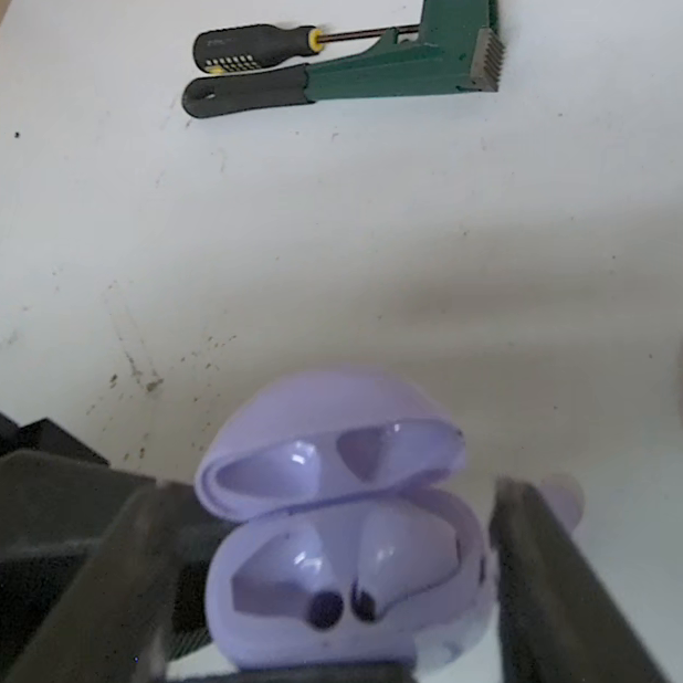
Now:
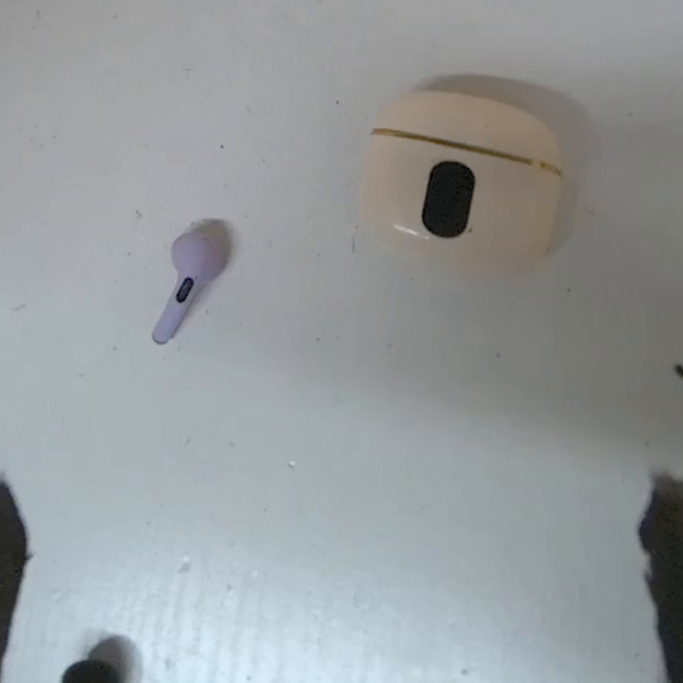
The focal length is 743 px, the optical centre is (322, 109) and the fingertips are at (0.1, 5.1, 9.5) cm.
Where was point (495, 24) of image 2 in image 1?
out of view
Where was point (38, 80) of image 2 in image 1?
[387, 371]
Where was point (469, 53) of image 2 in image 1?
out of view
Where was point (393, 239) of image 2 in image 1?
out of view
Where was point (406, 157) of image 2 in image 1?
out of view
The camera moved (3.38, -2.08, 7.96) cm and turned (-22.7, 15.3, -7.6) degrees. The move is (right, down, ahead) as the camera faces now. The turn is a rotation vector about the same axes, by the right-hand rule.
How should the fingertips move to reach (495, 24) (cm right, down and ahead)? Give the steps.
In image 1: out of view, so can't triangulate
Depth ≈ 22.8 cm
Right of the camera ≈ 5.3 cm
Down from the camera ≈ -2.4 cm
From the fingertips = (right, down, depth) - fingertips = (5.3, -2.4, 22.8) - (0.1, 5.1, 9.5) = (5.2, -7.5, 13.3) cm
Would the fingertips close on that exact spot? no
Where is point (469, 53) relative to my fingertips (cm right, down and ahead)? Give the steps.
In image 1: out of view, so can't triangulate
Depth ≈ 22.8 cm
Right of the camera = (x - centre x) * depth / focal length = (469 - 322) * 22.8 / 743 = 4.5 cm
Down from the camera = (y - centre y) * depth / focal length = (53 - 109) * 22.8 / 743 = -1.7 cm
From the fingertips = (right, down, depth) - fingertips = (4.5, -1.7, 22.8) - (0.1, 5.1, 9.5) = (4.4, -6.8, 13.3) cm
Would the fingertips close on that exact spot? no
